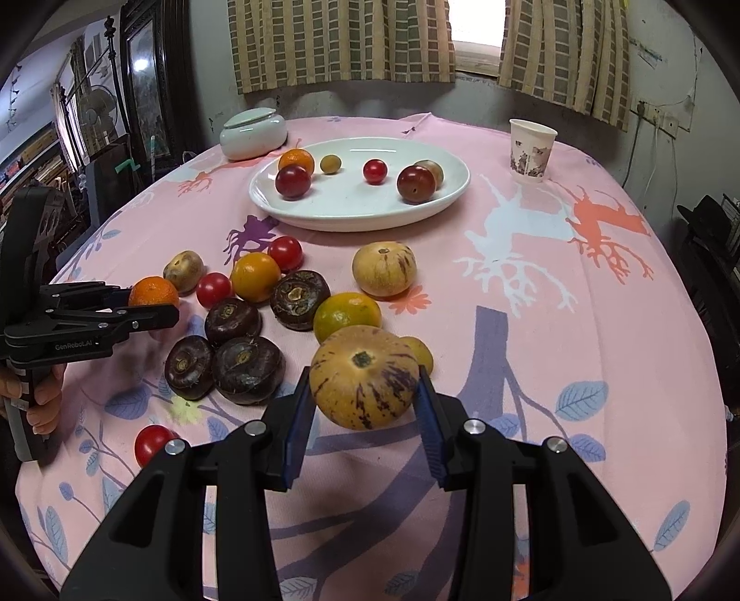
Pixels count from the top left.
Measured from the camera, the paper cup at 531,150 is 29.8cm away.
Measured from the camera, the yellow striped melon at 362,377 is 9.6cm away.
Measured from the camera, the spot at pixel 579,124 is 64.1cm away.
Measured from the camera, the spot at pixel 178,174 is 44.7cm away.
Measured from the camera, the spot at pixel 399,388 is 9.6cm away.
Measured from the camera, the spot at pixel 277,242 is 22.2cm away.
